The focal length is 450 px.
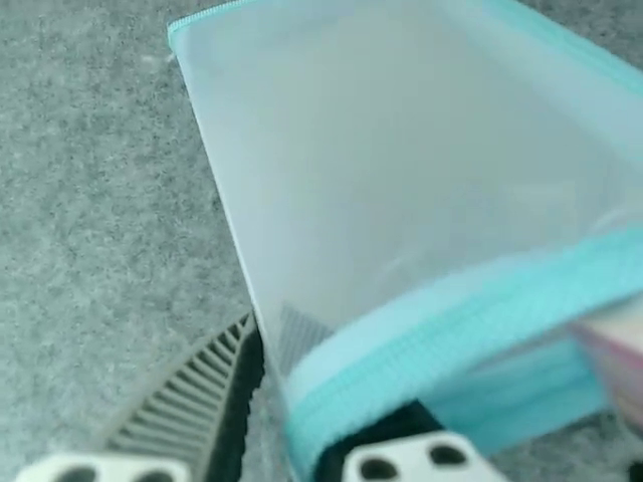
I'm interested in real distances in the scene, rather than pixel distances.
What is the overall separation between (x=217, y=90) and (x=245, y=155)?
3.5 cm

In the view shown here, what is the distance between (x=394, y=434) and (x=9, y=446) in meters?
0.187

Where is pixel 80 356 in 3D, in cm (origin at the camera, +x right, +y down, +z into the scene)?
(-10.0, 4.7, 19.0)

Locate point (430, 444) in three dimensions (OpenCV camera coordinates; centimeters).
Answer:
(1.8, 3.2, 7.3)

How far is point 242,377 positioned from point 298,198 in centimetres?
8.3

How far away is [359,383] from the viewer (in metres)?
0.088

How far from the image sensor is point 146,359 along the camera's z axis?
189 mm

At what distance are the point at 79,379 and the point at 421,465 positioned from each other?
0.168m

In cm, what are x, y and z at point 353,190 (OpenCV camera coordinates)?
(1.2, -2.0, 17.1)

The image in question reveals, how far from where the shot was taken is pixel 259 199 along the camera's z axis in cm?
16.7

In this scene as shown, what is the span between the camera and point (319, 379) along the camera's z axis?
9.3 centimetres

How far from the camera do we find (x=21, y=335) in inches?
7.52

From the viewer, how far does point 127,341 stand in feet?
0.623

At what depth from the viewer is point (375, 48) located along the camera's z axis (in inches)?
7.72

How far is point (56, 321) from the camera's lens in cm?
19.1

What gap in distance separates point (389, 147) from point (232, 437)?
0.408 ft

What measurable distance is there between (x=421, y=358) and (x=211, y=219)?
0.126 m

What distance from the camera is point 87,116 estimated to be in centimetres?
19.4
